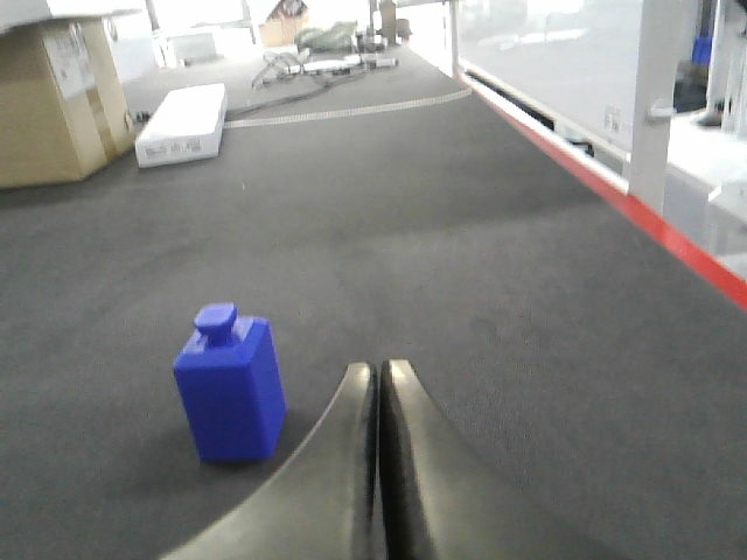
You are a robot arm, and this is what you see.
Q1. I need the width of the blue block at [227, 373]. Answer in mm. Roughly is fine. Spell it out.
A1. Fifty-seven millimetres

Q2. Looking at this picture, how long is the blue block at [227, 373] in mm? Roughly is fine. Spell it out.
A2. Ninety-four millimetres

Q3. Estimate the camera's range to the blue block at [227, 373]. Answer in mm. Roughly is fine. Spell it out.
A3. Three hundred twenty-three millimetres

